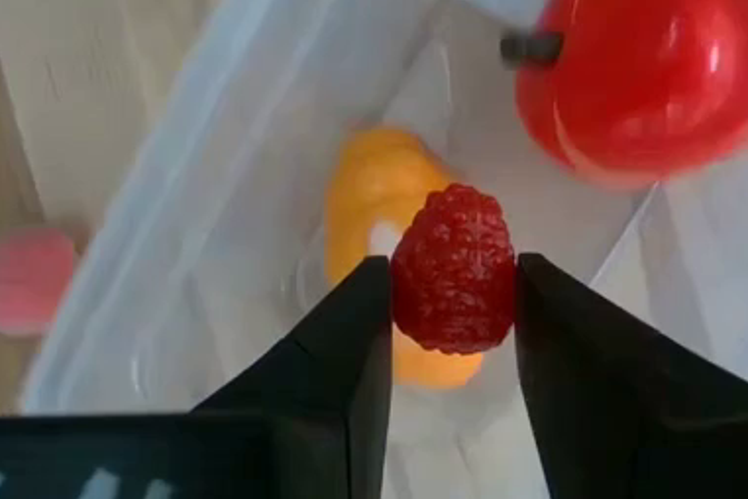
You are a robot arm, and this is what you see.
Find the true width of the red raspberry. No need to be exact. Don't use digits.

Two centimetres

